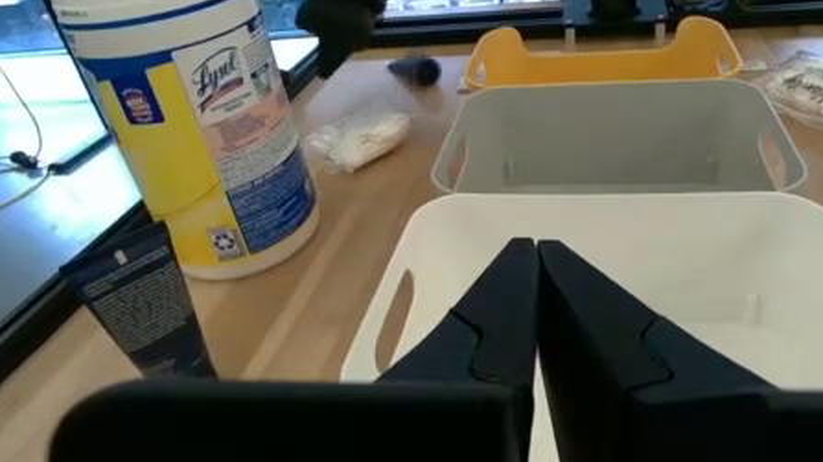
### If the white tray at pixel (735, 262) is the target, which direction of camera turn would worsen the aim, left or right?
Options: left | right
left

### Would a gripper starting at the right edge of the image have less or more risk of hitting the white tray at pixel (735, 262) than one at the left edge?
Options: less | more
more

